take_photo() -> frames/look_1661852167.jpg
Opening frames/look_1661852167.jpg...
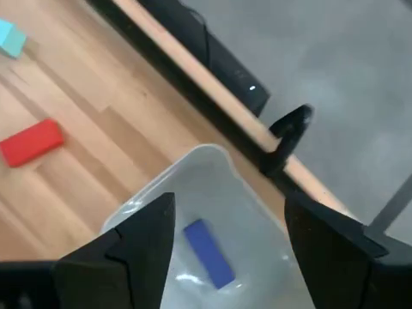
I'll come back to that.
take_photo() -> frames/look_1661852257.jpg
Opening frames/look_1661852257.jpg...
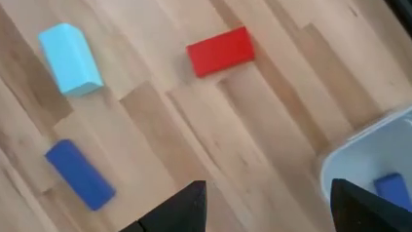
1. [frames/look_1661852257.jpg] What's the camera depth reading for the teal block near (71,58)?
The depth is 0.294 m.
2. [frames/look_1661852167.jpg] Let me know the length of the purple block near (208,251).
It's 0.078 m long.
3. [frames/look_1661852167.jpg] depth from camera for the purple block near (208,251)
0.313 m.
